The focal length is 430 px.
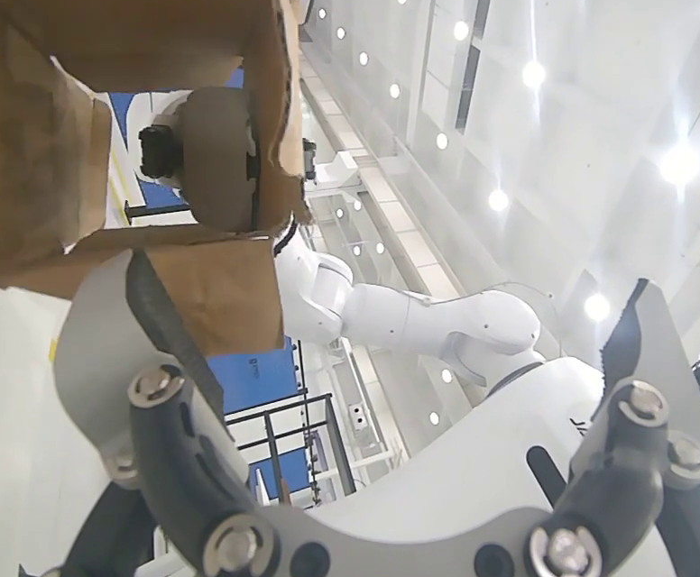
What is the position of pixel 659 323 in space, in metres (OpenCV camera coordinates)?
(0.073, 0.009, 0.094)

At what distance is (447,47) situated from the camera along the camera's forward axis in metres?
5.70

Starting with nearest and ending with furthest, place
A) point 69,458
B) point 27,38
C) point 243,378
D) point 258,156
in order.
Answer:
point 27,38 < point 258,156 < point 69,458 < point 243,378

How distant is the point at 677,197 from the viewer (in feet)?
12.03

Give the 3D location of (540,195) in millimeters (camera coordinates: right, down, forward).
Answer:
(2343, -1146, 5022)

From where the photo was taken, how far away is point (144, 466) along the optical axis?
7.8cm

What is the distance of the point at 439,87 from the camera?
6.07 metres

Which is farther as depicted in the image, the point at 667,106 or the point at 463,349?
the point at 667,106

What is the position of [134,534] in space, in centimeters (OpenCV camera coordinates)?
(-3.9, 4.5, 8.4)

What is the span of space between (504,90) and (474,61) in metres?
0.71

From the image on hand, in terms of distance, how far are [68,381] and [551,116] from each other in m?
5.43

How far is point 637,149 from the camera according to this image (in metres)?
3.83

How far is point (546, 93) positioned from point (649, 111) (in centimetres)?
121.0

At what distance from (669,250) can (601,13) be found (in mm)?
2468

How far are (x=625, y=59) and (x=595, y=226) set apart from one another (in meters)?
1.72

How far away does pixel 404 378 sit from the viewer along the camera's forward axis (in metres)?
6.30

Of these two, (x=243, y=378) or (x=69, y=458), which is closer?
(x=69, y=458)

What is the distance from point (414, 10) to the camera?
5991 millimetres

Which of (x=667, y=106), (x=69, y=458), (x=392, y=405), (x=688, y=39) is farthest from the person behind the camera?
(x=392, y=405)

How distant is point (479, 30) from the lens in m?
5.15

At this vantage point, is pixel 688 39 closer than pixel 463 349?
No

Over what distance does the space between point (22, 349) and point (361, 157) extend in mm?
7578

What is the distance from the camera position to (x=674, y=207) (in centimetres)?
372.4
